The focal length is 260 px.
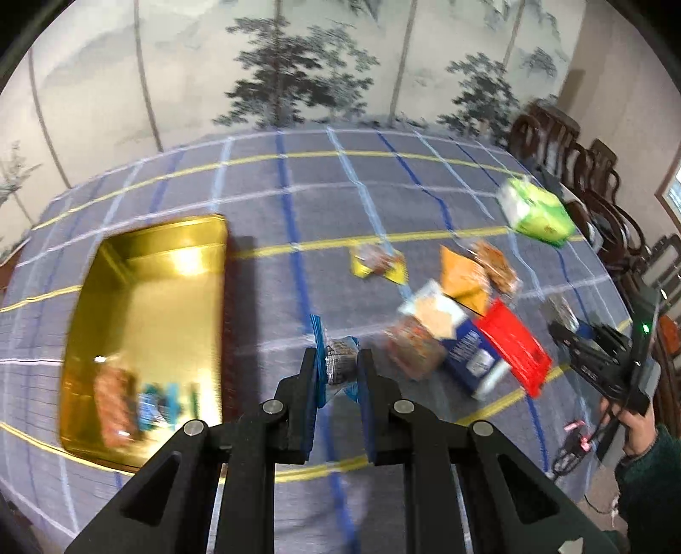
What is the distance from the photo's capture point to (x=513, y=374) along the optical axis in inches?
8.56

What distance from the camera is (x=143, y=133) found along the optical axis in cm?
66.3

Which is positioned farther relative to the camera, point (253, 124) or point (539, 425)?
point (253, 124)

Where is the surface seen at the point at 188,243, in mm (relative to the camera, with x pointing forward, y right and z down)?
(258, -170, -52)

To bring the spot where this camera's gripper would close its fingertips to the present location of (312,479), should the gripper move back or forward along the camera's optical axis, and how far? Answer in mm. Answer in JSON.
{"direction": "forward", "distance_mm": 29}

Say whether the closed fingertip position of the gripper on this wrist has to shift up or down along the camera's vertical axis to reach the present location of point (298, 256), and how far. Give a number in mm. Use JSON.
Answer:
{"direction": "up", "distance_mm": 70}

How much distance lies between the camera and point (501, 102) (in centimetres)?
85.5

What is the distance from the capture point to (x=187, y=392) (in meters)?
0.186

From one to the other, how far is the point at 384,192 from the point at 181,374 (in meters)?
0.338

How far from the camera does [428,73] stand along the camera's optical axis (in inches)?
29.96

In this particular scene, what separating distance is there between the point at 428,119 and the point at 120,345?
1299 mm

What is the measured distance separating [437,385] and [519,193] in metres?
0.334

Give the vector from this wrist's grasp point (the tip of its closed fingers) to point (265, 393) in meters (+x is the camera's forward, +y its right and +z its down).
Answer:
(0.065, -0.060, 0.050)

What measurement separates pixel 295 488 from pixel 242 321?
0.153 m

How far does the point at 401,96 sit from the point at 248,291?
3.511 ft

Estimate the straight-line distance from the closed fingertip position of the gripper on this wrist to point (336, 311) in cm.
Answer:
11.4

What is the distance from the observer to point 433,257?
295mm

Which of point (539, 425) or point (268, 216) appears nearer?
point (539, 425)

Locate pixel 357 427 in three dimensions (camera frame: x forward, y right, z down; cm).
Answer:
(18.7, 1.4, 10.9)

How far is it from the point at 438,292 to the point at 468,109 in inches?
46.89

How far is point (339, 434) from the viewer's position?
0.183 m

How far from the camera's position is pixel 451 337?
222 millimetres

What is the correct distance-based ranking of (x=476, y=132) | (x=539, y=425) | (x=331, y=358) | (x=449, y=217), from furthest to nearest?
(x=476, y=132) → (x=449, y=217) → (x=539, y=425) → (x=331, y=358)

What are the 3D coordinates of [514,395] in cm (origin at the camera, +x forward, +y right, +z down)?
(20.6, 17.7, 10.7)

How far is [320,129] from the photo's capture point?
1.550 ft

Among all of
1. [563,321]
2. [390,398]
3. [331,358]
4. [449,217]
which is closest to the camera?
[390,398]

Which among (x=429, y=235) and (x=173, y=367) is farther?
(x=429, y=235)
